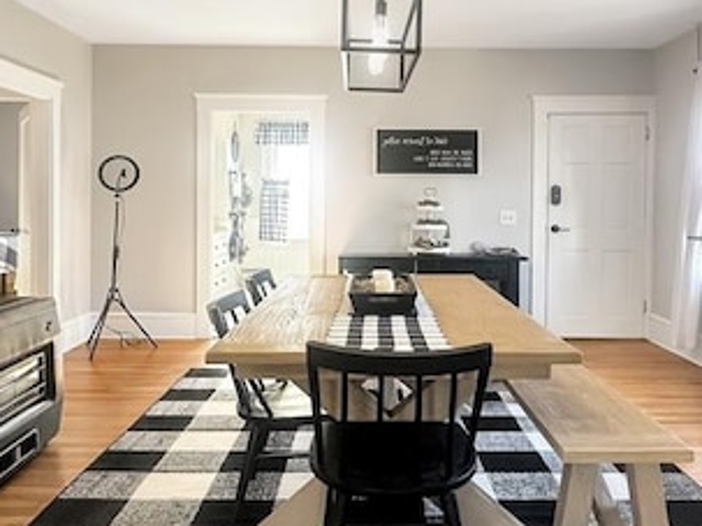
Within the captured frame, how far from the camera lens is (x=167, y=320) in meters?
8.28

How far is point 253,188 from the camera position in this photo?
10435 mm

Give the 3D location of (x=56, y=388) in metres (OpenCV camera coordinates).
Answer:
(-1.32, 0.56, 4.54)

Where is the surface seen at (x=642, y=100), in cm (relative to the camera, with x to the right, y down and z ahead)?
(234, -129, 820)

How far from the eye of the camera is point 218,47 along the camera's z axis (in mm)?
8219

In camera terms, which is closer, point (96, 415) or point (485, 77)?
point (96, 415)

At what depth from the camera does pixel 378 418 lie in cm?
291

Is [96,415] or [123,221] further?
[123,221]

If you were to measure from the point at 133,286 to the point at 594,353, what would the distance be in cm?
371

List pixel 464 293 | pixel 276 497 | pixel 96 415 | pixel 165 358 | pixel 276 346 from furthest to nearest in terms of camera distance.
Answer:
pixel 165 358, pixel 96 415, pixel 464 293, pixel 276 497, pixel 276 346

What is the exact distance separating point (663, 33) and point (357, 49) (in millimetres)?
4223

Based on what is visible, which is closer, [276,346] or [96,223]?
[276,346]

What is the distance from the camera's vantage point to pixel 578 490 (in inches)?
114

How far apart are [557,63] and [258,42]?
2368 mm

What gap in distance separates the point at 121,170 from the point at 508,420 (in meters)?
4.39

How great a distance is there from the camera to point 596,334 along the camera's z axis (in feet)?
27.4

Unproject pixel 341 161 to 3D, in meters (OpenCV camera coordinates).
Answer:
(-0.07, -0.81, 8.27)

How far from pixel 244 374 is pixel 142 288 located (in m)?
5.65

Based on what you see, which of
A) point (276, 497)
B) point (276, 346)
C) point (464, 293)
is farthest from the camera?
point (464, 293)

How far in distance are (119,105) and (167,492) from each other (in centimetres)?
507

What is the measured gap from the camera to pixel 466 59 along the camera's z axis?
8.20m

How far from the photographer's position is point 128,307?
27.2 feet

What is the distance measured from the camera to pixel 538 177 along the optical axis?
8.26m
